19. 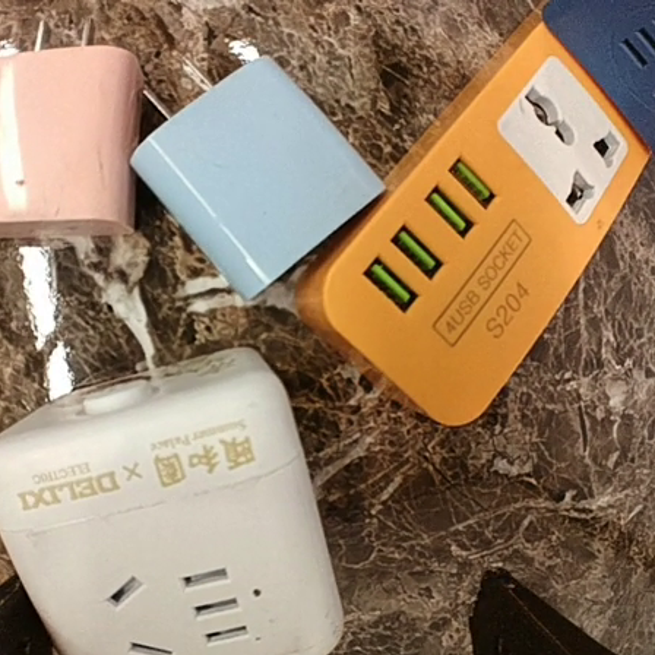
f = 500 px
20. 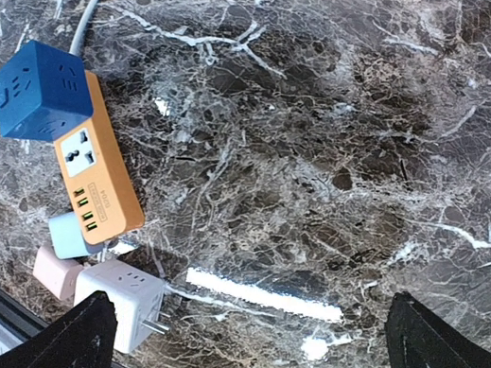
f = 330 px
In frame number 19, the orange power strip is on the right.
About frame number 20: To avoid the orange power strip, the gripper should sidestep right.
